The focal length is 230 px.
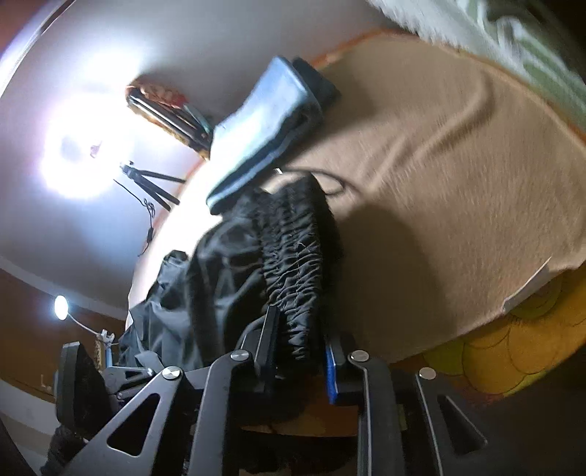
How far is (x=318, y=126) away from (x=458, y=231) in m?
0.222

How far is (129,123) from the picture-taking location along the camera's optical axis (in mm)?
417

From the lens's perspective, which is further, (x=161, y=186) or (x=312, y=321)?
(x=161, y=186)

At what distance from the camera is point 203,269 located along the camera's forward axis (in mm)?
169

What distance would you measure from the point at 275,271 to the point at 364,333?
7.5cm

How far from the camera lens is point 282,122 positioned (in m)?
0.251

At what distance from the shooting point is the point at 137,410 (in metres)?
0.046

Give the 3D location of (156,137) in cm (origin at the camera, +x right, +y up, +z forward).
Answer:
(-39.7, 32.9, 50.6)

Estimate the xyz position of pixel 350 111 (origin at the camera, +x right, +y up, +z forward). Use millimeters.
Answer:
(72, 175, 237)

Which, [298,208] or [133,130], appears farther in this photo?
[133,130]

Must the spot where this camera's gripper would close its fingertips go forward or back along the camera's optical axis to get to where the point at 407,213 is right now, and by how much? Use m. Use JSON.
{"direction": "forward", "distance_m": 0.024}

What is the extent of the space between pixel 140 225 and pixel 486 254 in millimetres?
1035

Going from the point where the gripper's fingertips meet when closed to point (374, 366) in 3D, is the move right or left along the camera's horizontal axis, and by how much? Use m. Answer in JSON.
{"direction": "right", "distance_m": 0.028}

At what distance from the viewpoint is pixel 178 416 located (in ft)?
0.166

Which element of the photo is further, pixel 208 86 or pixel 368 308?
pixel 208 86

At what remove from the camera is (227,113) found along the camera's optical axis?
0.524m

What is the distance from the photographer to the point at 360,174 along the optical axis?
19.4 centimetres

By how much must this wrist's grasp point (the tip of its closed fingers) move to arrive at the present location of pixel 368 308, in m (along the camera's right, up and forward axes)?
(0.052, -0.004, 0.020)

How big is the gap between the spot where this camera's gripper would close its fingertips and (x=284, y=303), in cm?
1.3

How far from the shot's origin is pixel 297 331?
10.3cm

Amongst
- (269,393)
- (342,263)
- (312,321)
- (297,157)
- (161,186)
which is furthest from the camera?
(161,186)

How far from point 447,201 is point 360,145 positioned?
0.110m

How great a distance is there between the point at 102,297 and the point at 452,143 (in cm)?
209.1

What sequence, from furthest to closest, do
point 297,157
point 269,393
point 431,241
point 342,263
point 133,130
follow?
point 133,130
point 297,157
point 342,263
point 431,241
point 269,393

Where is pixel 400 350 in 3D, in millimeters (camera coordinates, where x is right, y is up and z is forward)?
(70, -65, 125)

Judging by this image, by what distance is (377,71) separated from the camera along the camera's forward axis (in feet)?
0.773

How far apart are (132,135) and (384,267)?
0.683 m
